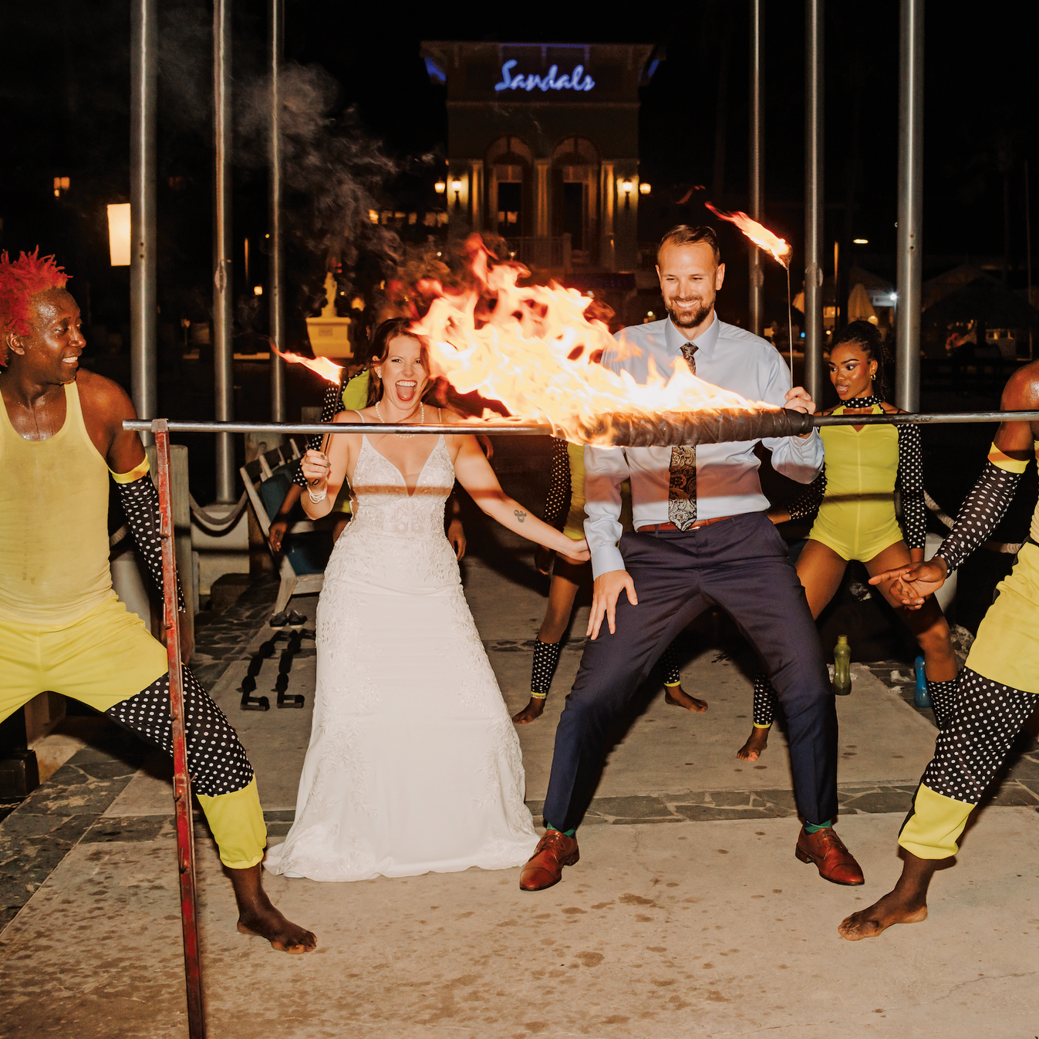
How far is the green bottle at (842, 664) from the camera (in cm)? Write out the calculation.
Edges: (842, 635), (842, 695)
Physical span: about 35.3 cm
Apparent span = 695 - 635 = 60 px
Focal length: about 1230 px
Distance from the camera = focal length * physical span / apparent span = 1230 * 35.3 / 60 = 723.6 cm
